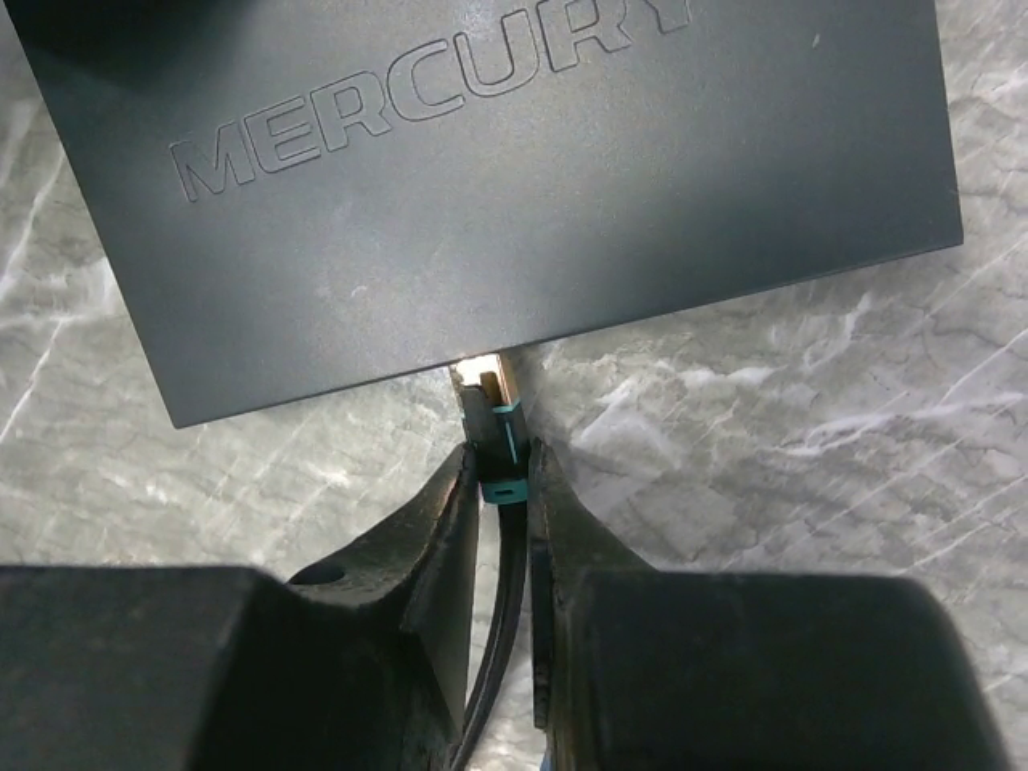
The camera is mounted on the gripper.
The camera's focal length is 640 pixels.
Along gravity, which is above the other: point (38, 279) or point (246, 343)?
Point (246, 343) is higher.
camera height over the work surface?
It's 5.5 inches up.
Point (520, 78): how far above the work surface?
Its height is 1.0 inches.
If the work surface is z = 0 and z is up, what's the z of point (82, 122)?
Its height is 1.0 inches.
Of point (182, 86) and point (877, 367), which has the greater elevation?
Point (182, 86) is higher.
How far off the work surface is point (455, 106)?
Its height is 1.0 inches.
